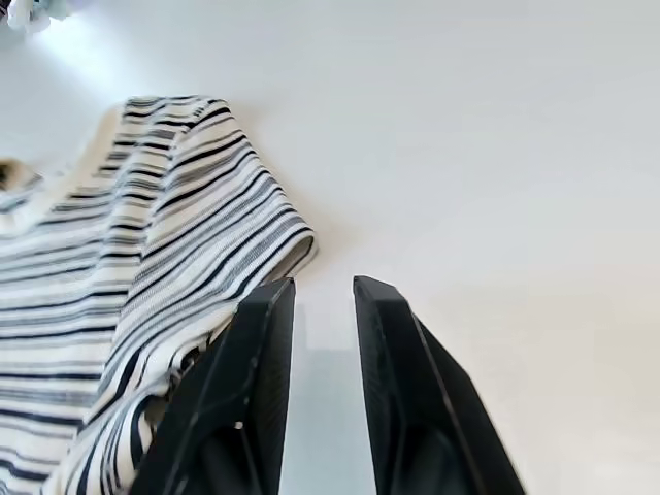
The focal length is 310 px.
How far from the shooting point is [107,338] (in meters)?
0.143

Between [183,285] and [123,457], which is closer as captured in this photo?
[123,457]

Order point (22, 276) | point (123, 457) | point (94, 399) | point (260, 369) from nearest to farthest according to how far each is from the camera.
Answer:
point (260, 369) < point (123, 457) < point (94, 399) < point (22, 276)

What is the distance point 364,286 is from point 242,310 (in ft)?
0.113

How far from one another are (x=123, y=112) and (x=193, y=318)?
0.182 metres

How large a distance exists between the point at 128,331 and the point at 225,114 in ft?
0.430

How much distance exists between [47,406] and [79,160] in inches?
6.47

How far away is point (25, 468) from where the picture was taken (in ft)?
0.423

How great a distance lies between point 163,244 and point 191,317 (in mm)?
51

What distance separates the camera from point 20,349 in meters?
0.164

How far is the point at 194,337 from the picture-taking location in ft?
0.388

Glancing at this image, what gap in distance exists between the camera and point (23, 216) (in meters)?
0.220

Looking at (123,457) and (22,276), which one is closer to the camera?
(123,457)

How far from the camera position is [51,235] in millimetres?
201

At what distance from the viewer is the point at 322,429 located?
99 mm

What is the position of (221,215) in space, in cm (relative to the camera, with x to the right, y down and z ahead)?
(-5.4, -2.6, 15.7)

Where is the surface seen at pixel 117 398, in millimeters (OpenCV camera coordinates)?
(-79, 49, 117)

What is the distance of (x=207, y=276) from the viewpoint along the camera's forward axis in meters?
0.140

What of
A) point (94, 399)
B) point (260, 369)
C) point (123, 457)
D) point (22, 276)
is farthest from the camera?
point (22, 276)

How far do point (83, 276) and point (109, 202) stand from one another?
50 mm

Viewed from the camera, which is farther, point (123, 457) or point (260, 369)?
point (123, 457)

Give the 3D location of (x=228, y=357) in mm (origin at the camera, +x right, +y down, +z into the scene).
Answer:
(-20, 18, 62)

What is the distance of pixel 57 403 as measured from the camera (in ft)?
0.452
